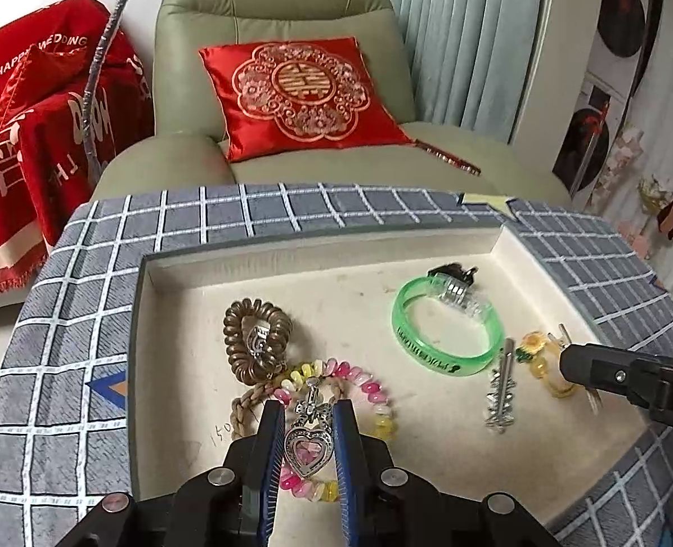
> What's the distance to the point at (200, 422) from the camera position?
about 6in
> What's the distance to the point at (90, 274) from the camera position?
about 9in
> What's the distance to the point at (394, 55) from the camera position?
about 37in
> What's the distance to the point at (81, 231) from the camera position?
about 10in
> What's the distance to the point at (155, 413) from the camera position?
about 6in
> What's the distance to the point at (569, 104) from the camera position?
about 35in
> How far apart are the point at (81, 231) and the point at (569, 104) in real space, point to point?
about 52in
